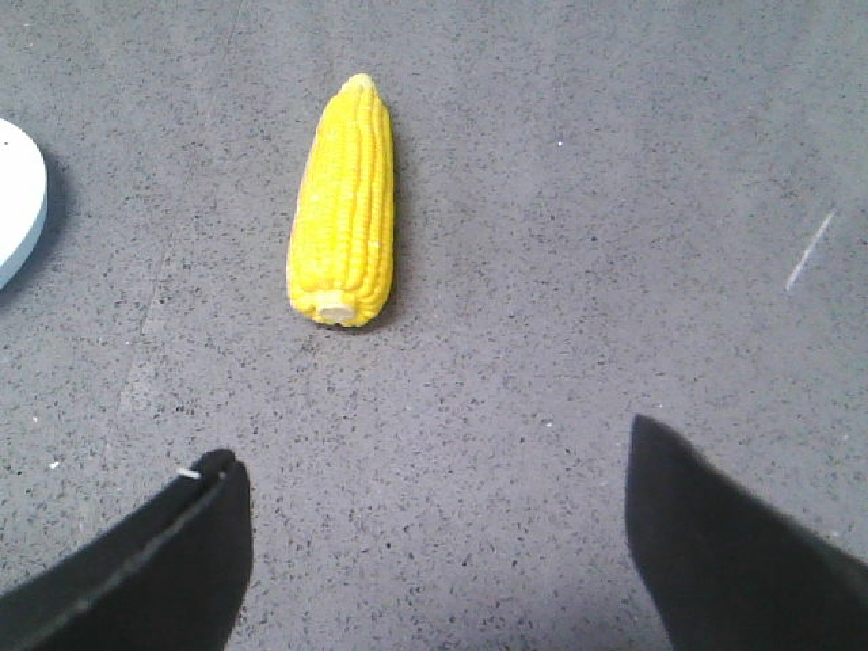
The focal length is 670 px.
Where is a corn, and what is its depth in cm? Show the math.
Pixel: (339, 258)
Edge pixels: (297, 200), (392, 200)
Size in the image = 392 - 297 = 95 px
Actual size ≈ 4.8 cm
Distance from the camera = focal length · actual size / size in the image = 670 · 4.8 / 95 = 33.9 cm
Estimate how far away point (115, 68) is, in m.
0.468
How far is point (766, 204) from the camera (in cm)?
39.0
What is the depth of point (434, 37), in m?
0.491
